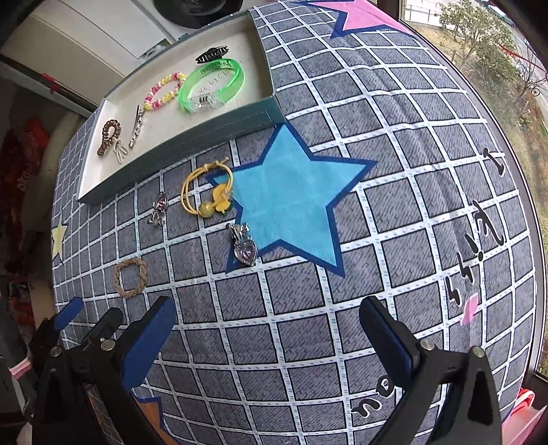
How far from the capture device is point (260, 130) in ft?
0.59

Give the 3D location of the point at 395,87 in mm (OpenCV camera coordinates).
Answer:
(114, -129, 152)

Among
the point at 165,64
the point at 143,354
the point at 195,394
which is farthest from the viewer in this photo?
the point at 165,64

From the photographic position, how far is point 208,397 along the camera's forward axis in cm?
14.9

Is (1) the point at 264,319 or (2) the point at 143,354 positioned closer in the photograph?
(2) the point at 143,354

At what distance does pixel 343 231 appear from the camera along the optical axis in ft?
0.48

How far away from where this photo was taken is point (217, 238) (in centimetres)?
17.2

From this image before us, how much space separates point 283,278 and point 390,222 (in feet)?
0.29

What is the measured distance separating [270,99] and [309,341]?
17.9 cm

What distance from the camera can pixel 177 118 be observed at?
210 mm

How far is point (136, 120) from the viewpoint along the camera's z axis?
224 mm

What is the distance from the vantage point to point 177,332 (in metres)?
0.17

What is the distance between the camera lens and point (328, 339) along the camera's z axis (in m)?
0.14

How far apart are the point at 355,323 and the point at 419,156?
134 millimetres

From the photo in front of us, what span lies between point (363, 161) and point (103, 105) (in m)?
0.42

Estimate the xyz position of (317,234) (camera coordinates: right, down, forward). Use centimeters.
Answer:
(3.1, 0.8, 15.2)

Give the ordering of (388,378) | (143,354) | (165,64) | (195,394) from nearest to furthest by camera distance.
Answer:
(143,354)
(388,378)
(195,394)
(165,64)

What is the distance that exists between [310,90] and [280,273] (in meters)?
0.17

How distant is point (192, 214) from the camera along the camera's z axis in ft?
0.60

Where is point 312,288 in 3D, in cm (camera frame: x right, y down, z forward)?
(2.7, 4.6, 14.6)

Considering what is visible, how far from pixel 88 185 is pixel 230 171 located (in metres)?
0.24

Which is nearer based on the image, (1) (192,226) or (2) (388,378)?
(2) (388,378)

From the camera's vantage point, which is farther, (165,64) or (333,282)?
(165,64)
